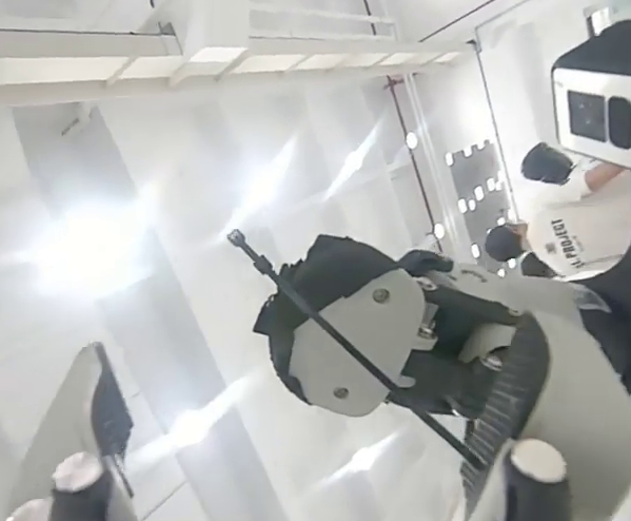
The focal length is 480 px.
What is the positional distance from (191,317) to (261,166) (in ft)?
6.617

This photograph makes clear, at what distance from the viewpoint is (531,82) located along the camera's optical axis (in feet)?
22.132

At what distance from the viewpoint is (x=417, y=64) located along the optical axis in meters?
7.427

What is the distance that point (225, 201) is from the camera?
5.347 meters

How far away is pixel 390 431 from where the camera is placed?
19.066 feet

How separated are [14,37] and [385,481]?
231.69 inches

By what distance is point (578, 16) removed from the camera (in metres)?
6.322

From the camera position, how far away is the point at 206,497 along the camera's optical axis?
449.1 centimetres

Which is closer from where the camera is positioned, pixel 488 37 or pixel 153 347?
pixel 153 347

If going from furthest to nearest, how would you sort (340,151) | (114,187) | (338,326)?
(340,151) → (114,187) → (338,326)

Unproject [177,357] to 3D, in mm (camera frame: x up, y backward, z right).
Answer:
(-1043, -4766, -1452)

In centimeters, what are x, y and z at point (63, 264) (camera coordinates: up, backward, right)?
(-7.0, -444.9, -243.1)

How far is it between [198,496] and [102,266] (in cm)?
251.7

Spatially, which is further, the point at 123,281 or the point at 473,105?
the point at 473,105

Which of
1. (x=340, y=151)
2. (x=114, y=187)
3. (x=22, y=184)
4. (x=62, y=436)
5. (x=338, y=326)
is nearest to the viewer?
(x=62, y=436)

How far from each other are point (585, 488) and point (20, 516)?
0.102 meters

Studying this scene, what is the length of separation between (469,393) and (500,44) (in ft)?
25.400

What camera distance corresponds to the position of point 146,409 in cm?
441.3

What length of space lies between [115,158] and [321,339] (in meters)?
5.094

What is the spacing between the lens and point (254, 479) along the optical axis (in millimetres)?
4792

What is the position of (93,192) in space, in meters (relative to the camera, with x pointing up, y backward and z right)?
(0.634, -4.742, -2.234)

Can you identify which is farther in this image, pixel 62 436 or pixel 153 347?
pixel 153 347

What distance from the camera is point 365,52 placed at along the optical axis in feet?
22.033
